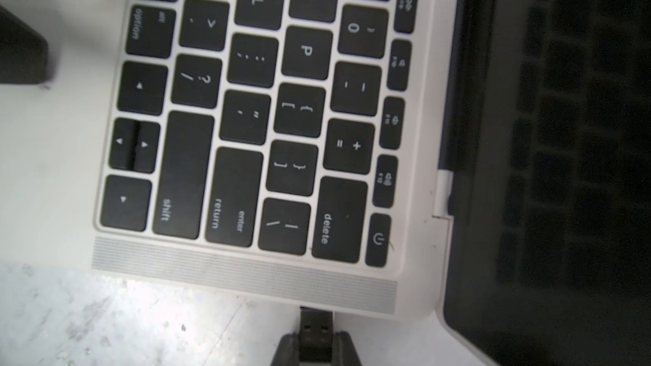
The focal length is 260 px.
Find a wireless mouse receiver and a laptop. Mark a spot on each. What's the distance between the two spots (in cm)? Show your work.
Wireless mouse receiver: at (316, 334), depth ≈ 9.1 cm
Laptop: at (242, 276), depth ≈ 9.0 cm
Gap across the image ≈ 3.2 cm
Depth gap = 9.1 - 9.0 = 0.1 cm
Distance = √(gap across the image² + depth gap²) = √(3.2² + 0.1²) = 3.2 cm
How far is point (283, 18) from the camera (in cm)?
8.8
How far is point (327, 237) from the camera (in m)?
0.089
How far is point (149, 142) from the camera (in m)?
0.087
